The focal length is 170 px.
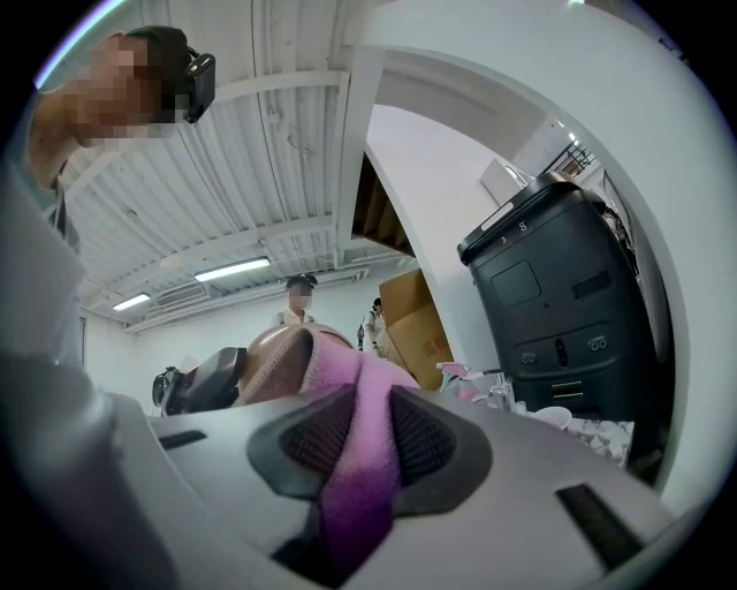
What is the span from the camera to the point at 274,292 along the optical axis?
338.1 cm

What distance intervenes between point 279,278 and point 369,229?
2.353 metres

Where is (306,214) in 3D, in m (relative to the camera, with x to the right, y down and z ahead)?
(-0.899, -1.213, 2.235)

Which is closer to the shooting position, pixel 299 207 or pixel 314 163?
pixel 314 163

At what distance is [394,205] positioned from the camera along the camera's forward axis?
3.539 ft

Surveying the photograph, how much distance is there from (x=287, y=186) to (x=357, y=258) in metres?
1.932

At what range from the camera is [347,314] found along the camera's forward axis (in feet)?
12.192

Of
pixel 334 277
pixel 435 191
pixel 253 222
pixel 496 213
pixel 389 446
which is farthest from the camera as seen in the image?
pixel 334 277

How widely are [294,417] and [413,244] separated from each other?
1.034 m

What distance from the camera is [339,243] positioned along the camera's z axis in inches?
107.18

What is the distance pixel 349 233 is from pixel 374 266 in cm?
169.8

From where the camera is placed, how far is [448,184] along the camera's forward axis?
1.178 m

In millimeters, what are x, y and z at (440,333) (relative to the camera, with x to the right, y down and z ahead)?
(418, 196, 994)

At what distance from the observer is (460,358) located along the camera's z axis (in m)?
0.784

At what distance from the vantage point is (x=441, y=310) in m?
0.866

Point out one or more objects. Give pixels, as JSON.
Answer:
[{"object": "purple cloth", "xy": [367, 485]}]

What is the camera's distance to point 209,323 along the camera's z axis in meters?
3.067

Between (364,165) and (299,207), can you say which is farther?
(299,207)
